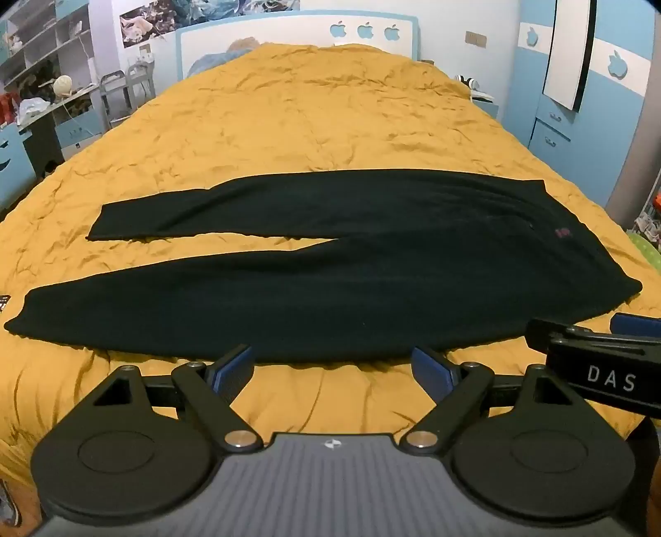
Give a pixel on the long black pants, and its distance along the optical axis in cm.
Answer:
[330, 264], 40 cm
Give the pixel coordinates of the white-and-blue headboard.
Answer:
[288, 32]
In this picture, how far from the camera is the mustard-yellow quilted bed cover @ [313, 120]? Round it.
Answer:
approx. 81 cm
